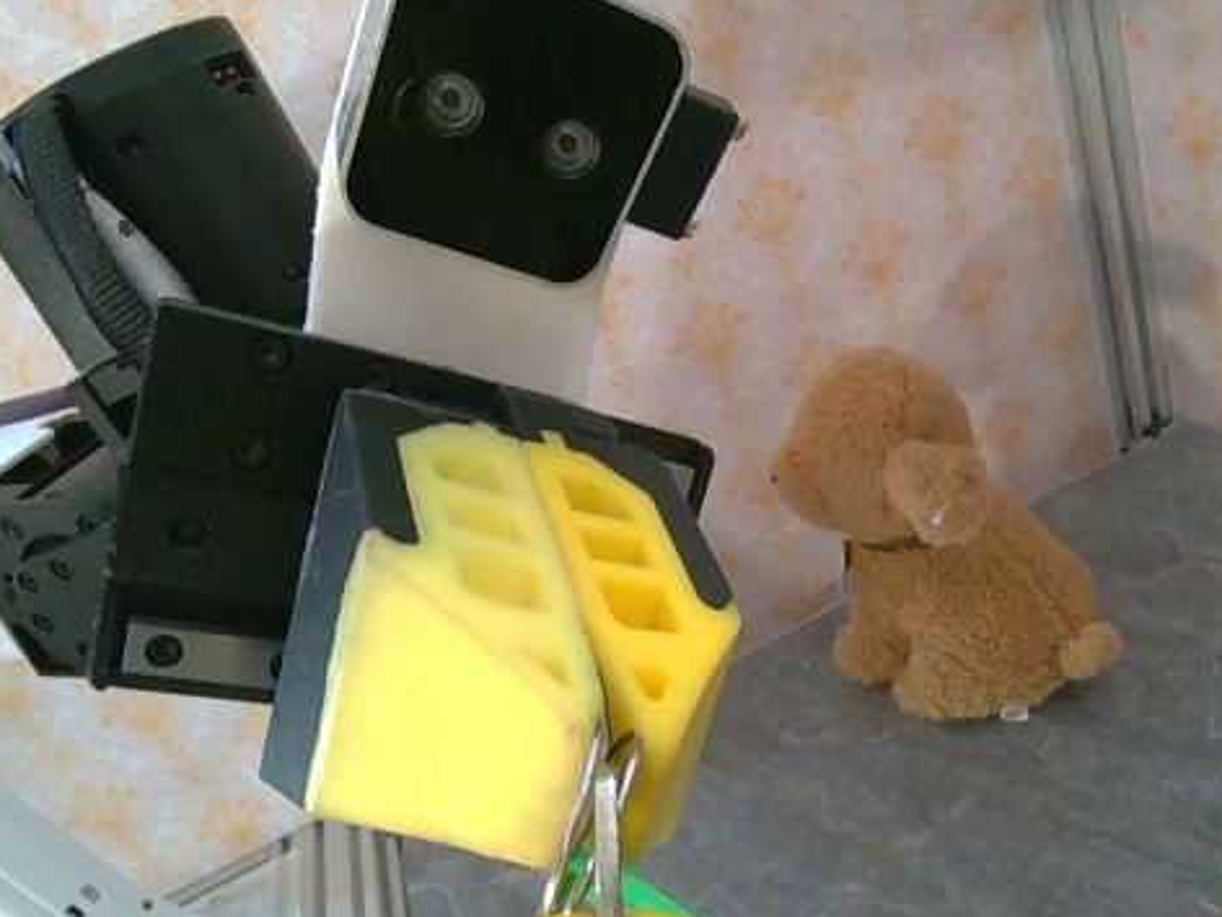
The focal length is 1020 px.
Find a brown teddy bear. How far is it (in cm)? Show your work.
Pixel: (972, 607)
Edge pixels: (803, 403), (1028, 706)
Span in pixels = √((1028 − 803)² + (706 − 403)²) = 377 px
Physical span ≈ 22.5 cm
Depth = focal length × physical span / span in pixels = 1020 × 22.5 / 377 = 60.9 cm
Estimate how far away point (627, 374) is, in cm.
74.9
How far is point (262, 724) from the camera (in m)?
0.778
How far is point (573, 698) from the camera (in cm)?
10.4
